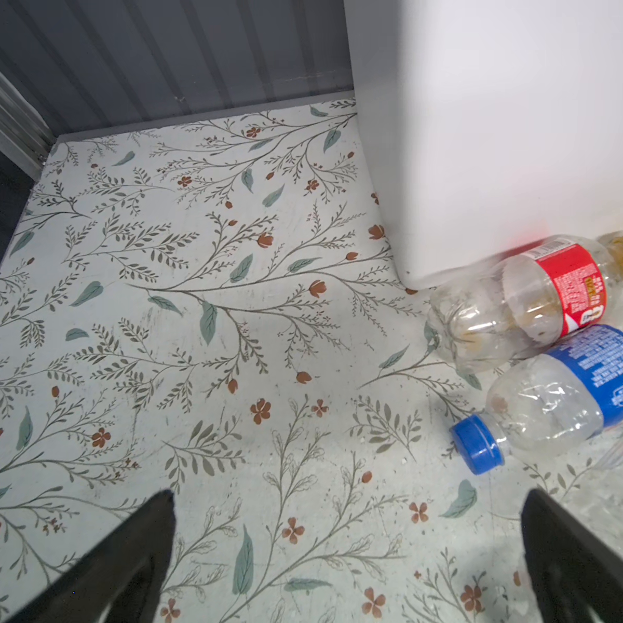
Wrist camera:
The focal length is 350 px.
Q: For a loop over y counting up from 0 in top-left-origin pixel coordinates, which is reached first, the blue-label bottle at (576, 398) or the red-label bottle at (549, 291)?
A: the red-label bottle
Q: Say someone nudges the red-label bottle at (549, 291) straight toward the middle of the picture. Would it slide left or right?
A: left
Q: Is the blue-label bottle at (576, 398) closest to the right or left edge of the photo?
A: right
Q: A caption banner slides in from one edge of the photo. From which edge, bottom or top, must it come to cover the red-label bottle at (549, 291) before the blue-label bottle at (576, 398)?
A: top
